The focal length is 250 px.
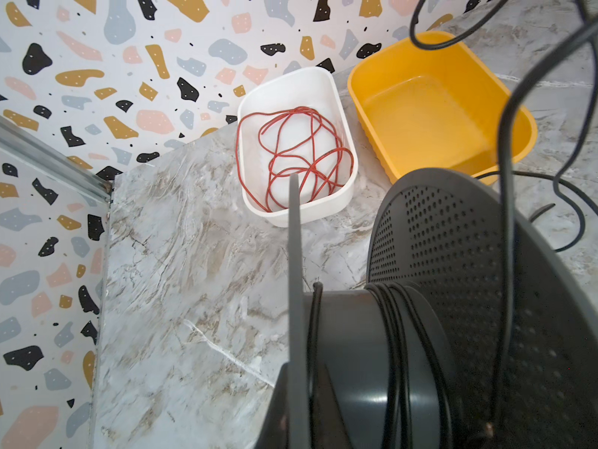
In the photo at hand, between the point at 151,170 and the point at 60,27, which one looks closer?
the point at 60,27

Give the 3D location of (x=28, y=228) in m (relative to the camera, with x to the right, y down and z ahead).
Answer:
(-0.452, 0.006, 0.438)

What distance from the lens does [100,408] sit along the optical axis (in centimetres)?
36.2

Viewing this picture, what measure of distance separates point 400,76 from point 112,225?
1.916ft

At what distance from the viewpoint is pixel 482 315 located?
0.266 feet

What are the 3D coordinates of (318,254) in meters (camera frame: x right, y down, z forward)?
(0.029, 0.041, 0.358)

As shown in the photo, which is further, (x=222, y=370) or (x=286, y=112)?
(x=286, y=112)

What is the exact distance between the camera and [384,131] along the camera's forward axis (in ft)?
1.319

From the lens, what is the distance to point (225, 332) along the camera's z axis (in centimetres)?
35.2

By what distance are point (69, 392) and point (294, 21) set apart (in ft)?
2.188

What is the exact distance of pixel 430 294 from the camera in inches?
4.39

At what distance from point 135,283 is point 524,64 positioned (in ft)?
2.304

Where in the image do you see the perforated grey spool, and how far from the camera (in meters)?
[458,240], 0.091 meters

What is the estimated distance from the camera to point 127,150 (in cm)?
53.8

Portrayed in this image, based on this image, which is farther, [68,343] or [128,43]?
[68,343]

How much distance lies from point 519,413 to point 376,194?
12.55 inches

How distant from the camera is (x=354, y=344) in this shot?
102 mm

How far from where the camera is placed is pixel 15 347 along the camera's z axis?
36.7cm
